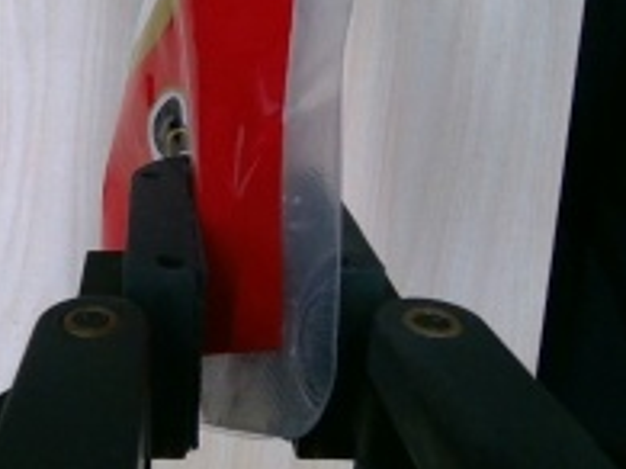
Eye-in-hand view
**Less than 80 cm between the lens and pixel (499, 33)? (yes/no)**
yes

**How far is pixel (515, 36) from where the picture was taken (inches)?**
The range from the camera to pixel (515, 36) is 13.2 in.

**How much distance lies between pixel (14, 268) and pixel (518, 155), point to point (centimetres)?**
The distance separating pixel (14, 268) and pixel (518, 155) is roughly 24.8 cm.

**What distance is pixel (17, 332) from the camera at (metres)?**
Along the camera's viewing axis, pixel (17, 332) is 0.337 m out.

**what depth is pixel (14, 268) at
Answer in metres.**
The distance from the camera to pixel (14, 268) is 0.334 m.

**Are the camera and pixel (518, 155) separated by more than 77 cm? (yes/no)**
no

